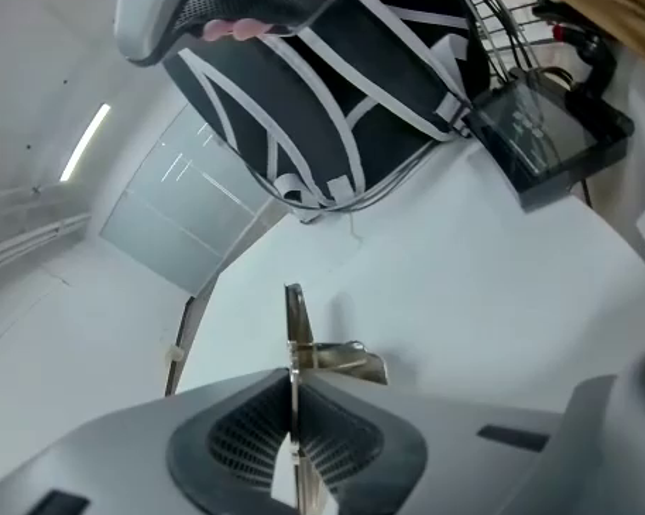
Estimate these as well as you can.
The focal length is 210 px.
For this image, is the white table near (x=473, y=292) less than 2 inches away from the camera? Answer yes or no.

No

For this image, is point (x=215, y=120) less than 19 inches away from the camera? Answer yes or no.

Yes

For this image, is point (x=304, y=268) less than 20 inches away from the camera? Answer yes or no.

Yes

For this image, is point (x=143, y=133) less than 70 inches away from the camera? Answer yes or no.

No

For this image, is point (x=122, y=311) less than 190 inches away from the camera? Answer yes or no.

Yes

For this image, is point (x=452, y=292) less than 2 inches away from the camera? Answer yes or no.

No

